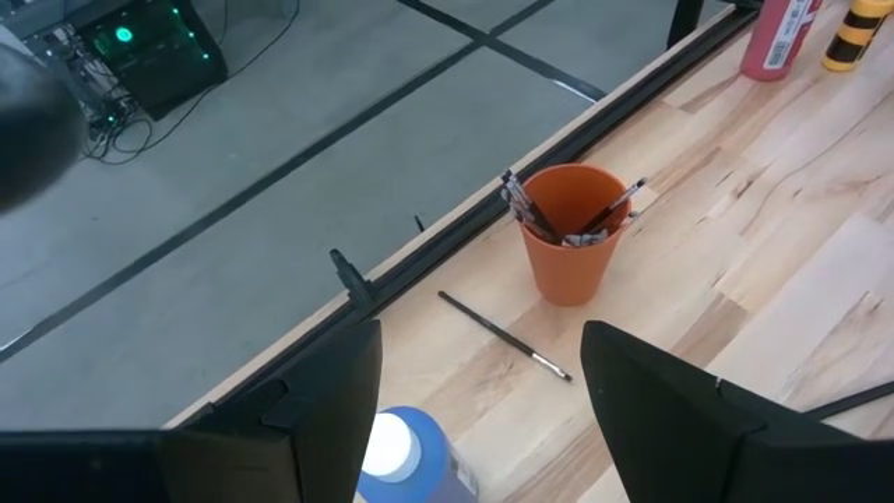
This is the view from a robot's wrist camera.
In this photo, which way should my eyes move to go from the white cap @ column 393, row 456 to the orange plastic cup @ column 573, row 189, right or left?
Answer:
right
With a depth crop keeping only points farther than some threshold, which of the white cap @ column 393, row 456 or the orange plastic cup @ column 573, row 189 could be kept while the other is removed?
Answer:
the orange plastic cup
If the white cap @ column 393, row 456 is nudged a bit to the left in the camera view, does the horizontal gap between it and the orange plastic cup @ column 573, row 189 shrink?
Answer:
no
Which of the blue bottle @ column 414, row 472 or the orange plastic cup @ column 573, row 189 would a ball rolled straight from the camera at constant speed take longer to hit, if aimed at each in turn?
Answer:
the orange plastic cup
